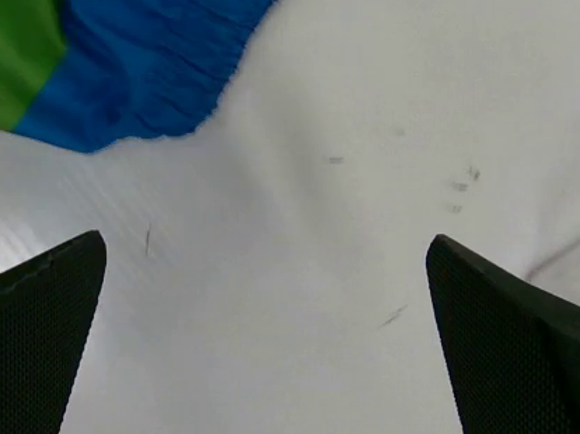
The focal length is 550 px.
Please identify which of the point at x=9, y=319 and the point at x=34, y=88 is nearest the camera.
The point at x=9, y=319.
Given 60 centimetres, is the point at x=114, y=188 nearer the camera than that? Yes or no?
Yes.
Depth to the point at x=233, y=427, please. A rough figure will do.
35 centimetres.
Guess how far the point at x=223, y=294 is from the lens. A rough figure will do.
30 centimetres.
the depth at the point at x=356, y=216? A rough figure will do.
30 centimetres.
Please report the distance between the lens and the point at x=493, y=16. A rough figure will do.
27 centimetres.
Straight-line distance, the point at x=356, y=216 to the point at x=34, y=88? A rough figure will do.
17 centimetres.
